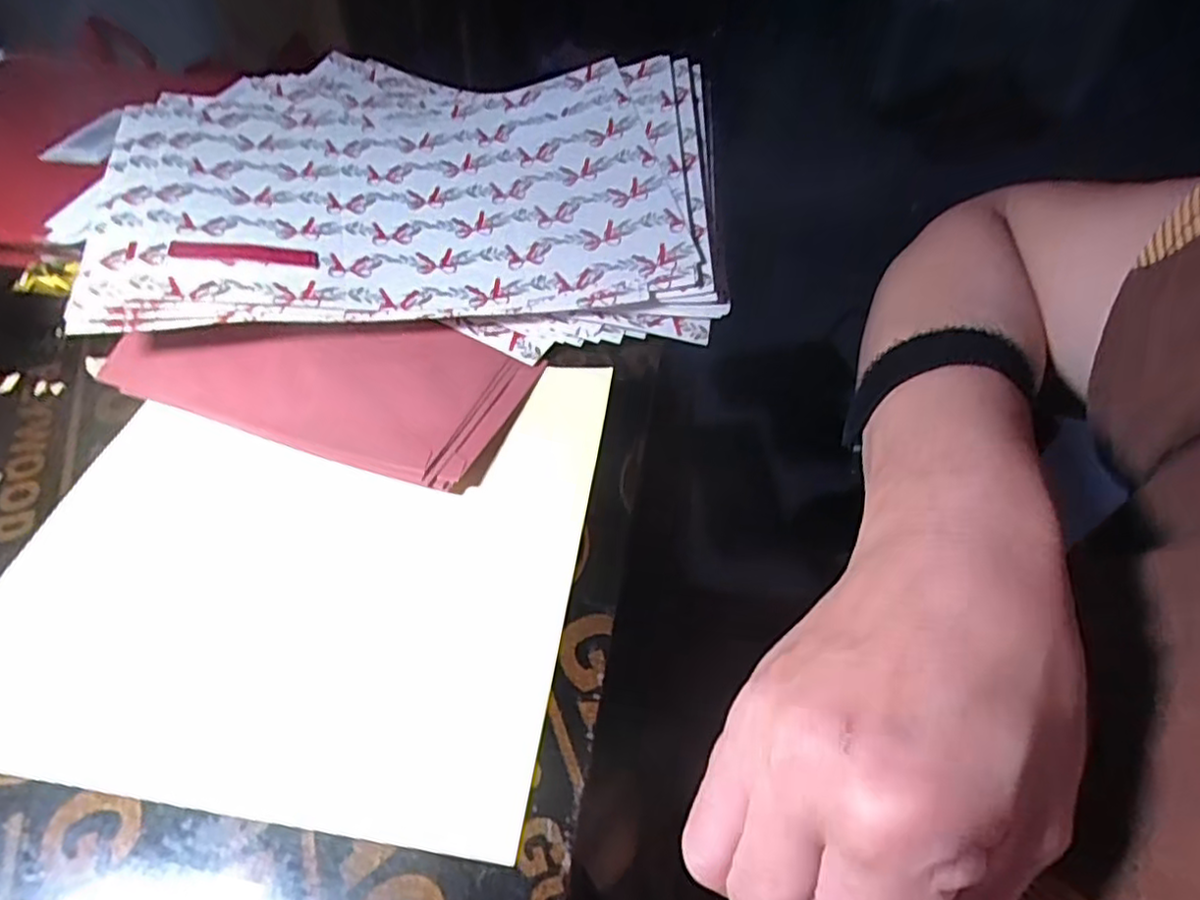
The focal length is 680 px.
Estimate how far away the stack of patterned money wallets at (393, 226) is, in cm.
38.8
